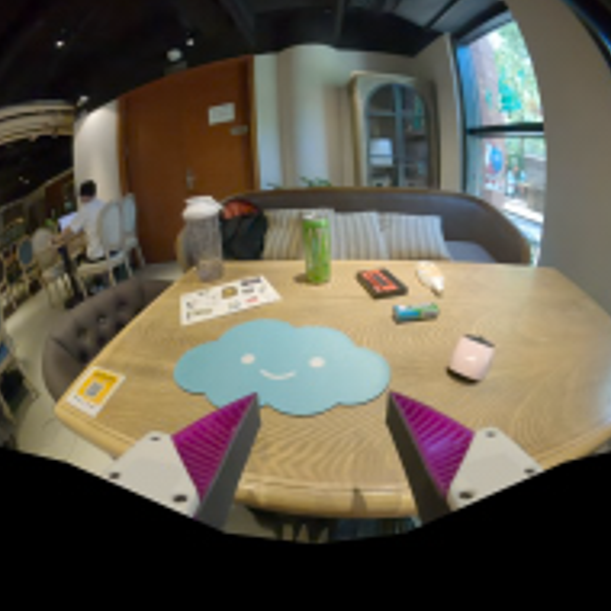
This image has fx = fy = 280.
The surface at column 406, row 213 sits 147.5 cm from the camera.
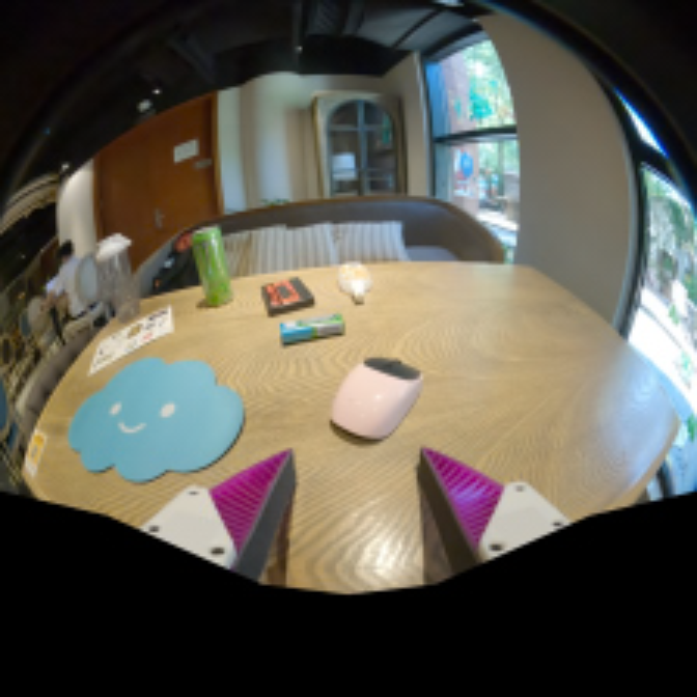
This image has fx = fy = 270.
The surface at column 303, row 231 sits 127.1 cm from the camera.
